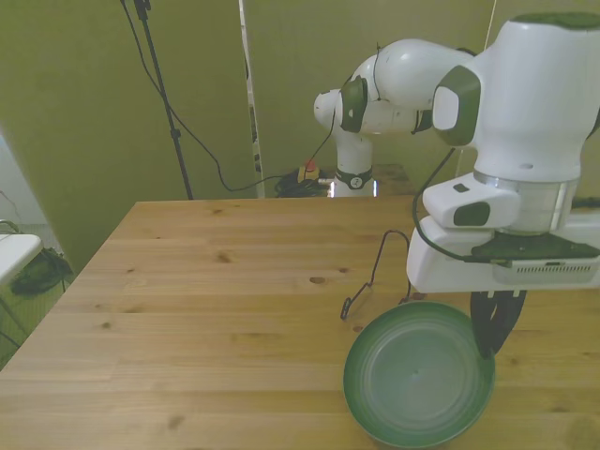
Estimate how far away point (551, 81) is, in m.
0.280
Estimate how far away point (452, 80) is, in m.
0.370
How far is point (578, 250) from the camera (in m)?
0.359
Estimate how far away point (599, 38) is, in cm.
27.2
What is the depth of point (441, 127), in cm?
39.6
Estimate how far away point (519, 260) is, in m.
0.362
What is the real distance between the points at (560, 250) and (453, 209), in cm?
12.8
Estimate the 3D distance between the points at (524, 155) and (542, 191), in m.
0.035
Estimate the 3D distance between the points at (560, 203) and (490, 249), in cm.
7.3
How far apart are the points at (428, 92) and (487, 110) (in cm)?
25.8
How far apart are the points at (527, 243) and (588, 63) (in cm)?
16.3
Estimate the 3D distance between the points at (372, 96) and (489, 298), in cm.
46.8
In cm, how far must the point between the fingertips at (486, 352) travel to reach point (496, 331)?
3.7
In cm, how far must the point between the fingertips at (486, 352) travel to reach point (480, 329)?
4.3
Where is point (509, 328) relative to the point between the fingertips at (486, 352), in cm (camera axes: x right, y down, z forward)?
1.2, -3.5, -2.7
